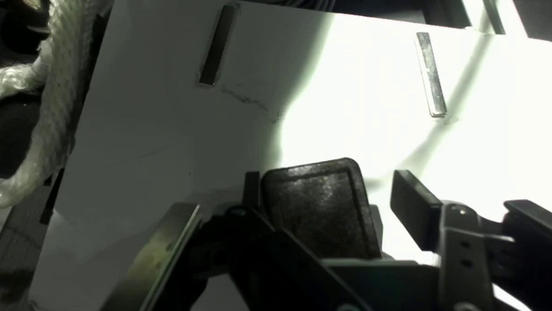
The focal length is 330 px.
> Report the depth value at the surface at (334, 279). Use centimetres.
7.9
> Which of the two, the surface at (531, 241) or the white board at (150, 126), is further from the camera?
white board at (150, 126)
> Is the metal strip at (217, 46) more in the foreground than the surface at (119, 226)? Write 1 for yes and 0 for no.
0
